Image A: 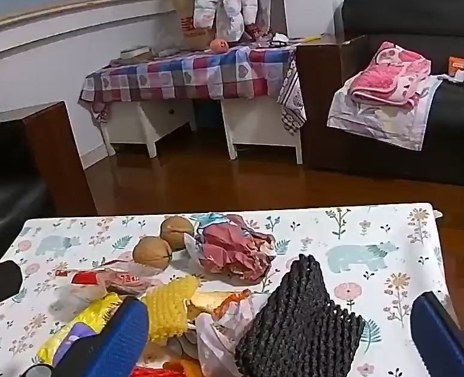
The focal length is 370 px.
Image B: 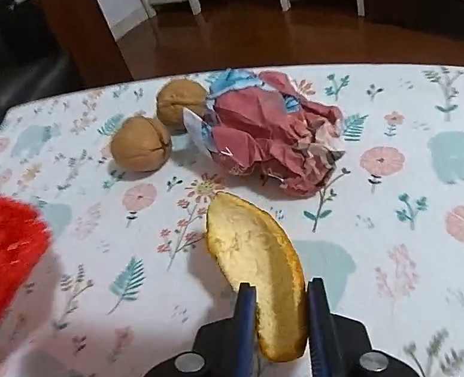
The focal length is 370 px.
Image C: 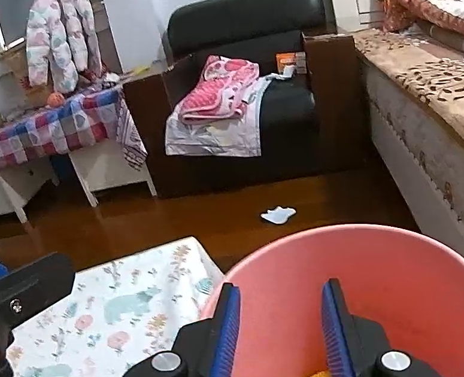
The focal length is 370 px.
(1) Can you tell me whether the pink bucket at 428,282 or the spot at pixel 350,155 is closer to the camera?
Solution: pink bucket at 428,282
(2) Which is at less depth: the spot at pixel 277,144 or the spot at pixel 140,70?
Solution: spot at pixel 277,144
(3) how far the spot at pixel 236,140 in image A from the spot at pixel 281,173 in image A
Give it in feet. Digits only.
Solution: 1
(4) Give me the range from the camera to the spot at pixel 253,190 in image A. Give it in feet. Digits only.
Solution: 5
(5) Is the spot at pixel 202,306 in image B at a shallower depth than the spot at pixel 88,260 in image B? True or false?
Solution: True.
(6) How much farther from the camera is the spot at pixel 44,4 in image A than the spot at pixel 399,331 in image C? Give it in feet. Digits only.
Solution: 4
